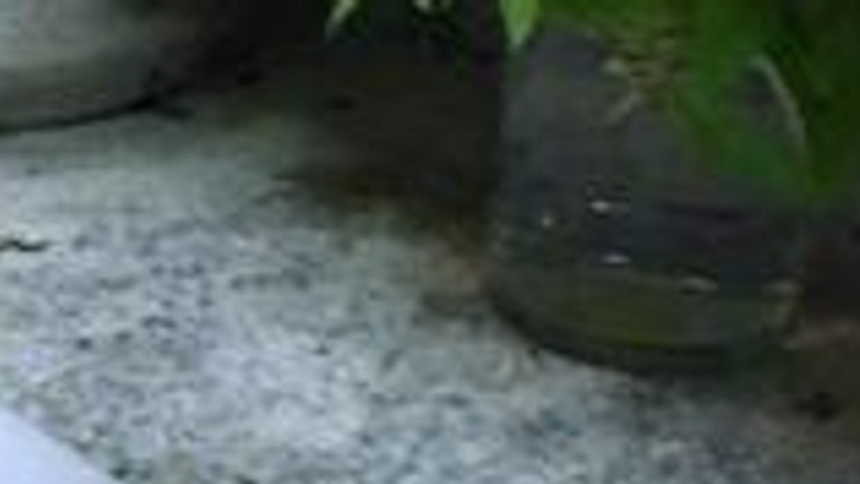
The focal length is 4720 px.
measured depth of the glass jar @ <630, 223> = 992 millimeters
